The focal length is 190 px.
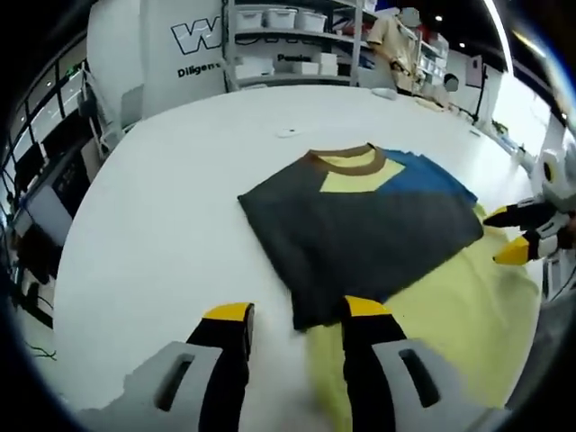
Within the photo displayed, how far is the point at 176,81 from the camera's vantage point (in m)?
1.495

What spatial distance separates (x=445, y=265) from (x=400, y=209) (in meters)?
0.085

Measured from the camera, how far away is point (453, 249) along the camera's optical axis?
6.10 inches

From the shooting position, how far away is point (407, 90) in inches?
42.08

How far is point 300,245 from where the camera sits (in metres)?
0.162

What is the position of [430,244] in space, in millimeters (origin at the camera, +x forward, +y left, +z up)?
(161, -146, -30)

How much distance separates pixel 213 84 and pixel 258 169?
2.317 meters

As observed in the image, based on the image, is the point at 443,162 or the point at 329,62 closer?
the point at 443,162

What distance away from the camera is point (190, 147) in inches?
12.23

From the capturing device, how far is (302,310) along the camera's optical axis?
12.2 cm

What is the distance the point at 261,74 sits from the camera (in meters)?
1.621

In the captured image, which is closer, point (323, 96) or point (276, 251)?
point (276, 251)

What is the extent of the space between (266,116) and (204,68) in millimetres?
2123

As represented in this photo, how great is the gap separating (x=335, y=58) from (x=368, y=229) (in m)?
2.484

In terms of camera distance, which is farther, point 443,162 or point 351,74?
point 351,74

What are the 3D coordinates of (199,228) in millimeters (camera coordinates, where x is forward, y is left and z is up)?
(180, 95, -13)

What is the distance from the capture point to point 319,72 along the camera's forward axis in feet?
5.898
